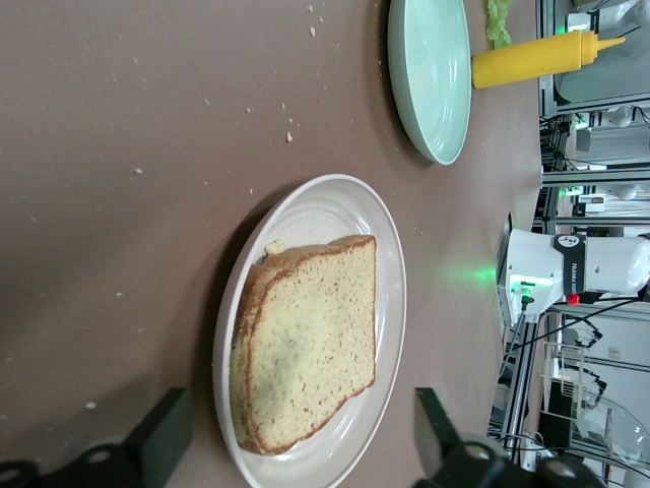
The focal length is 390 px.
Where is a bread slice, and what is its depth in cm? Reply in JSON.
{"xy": [303, 341], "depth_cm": 22.1}
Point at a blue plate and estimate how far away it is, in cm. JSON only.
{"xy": [430, 60], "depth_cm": 41.3}
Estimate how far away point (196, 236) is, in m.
0.185
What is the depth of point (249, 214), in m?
0.213
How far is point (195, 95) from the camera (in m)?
0.181
